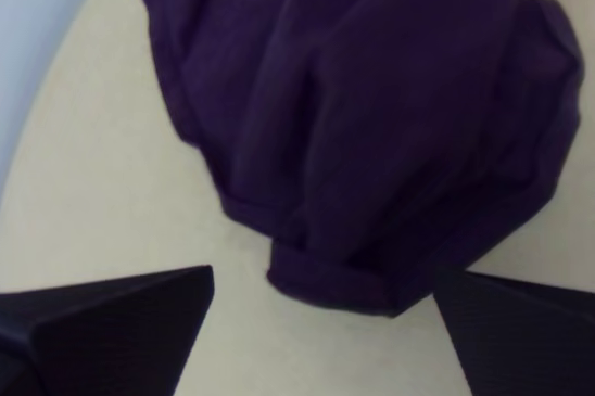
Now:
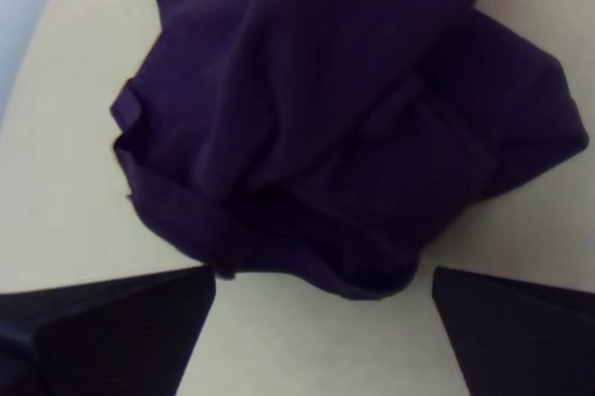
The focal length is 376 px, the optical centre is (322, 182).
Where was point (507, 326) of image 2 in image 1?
on the gripper
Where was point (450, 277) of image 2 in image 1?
on the gripper
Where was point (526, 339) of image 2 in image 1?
on the gripper
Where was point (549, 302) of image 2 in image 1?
on the gripper
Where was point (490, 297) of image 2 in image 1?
on the gripper
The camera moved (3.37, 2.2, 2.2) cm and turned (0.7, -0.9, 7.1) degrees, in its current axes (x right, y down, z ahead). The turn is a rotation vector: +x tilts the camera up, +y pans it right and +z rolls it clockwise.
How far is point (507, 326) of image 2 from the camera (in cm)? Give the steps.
Same point in image 1: it moves with the camera, so can't triangulate
Depth by eye ≈ 6.9 cm
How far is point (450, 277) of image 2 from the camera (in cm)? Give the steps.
Same point in image 1: it moves with the camera, so can't triangulate
Depth by eye ≈ 9.8 cm
